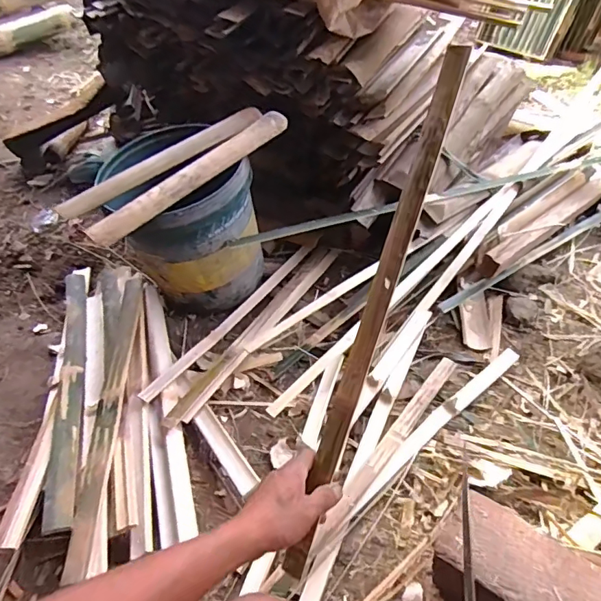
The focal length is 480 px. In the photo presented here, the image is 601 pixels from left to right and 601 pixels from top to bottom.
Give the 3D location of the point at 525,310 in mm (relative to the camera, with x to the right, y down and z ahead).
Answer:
(508, 22, 1076)

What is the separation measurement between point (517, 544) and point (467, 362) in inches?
17.20

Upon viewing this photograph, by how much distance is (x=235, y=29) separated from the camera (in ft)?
3.52

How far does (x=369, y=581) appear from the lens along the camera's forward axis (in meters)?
0.73

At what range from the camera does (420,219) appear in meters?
1.11

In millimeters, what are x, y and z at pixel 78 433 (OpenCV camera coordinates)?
(-386, 232, 830)

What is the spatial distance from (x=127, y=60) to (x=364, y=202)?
33.13 inches

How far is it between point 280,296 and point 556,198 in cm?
77.9

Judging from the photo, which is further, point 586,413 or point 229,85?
point 229,85

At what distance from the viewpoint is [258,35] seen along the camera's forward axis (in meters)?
1.09

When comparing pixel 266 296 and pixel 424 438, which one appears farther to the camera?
pixel 266 296

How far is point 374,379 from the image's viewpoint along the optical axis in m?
0.92

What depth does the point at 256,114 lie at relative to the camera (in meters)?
1.03

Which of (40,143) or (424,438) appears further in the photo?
(40,143)

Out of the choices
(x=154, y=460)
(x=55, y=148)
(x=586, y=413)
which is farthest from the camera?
(x=55, y=148)

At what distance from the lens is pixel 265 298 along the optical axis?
3.753ft

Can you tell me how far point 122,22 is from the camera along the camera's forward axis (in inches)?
48.15

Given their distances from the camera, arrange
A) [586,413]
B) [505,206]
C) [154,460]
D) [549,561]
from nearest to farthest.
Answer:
[549,561] < [154,460] < [586,413] < [505,206]

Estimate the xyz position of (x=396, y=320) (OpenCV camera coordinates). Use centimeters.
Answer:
(21.6, 4.4, 107.7)

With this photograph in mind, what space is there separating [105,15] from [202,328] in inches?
33.28

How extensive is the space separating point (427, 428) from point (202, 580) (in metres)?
0.59

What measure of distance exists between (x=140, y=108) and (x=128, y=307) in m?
0.87

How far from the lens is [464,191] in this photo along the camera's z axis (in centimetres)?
117.0
